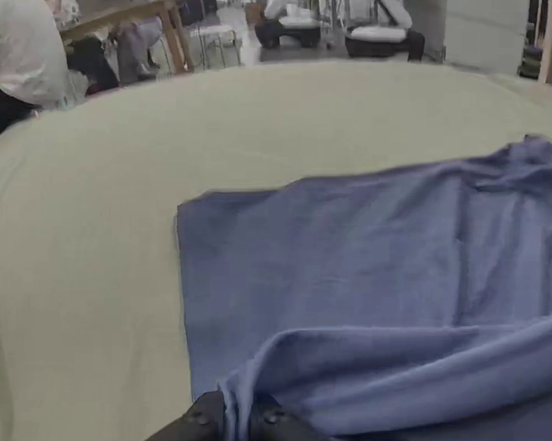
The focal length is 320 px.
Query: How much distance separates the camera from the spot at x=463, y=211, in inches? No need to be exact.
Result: Roughly 13 in from the viewpoint.
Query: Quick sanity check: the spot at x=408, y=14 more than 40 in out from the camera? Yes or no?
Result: Yes.
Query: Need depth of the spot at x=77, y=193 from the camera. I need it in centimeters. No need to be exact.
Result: Close to 40 cm.
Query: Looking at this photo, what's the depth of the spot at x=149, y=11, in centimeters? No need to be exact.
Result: Looks like 128 cm.
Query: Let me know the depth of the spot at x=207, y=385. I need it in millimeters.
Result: Around 192 mm.
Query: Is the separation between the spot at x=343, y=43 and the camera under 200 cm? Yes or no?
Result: No.
